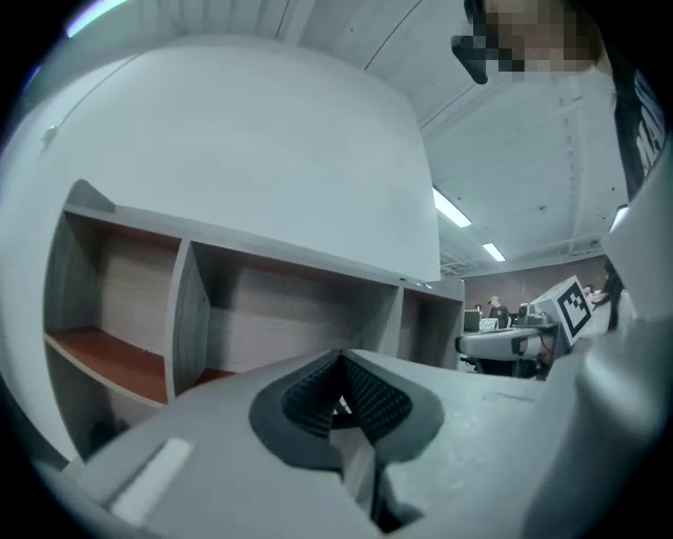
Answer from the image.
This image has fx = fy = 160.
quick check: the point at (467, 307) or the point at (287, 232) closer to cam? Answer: The point at (287, 232).
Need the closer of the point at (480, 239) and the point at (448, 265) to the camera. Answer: The point at (480, 239).
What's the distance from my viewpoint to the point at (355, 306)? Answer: About 35.9cm.
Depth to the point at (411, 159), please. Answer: About 56.0cm.
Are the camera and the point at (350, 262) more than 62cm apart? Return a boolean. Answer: False
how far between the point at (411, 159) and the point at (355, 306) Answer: About 65.8cm.
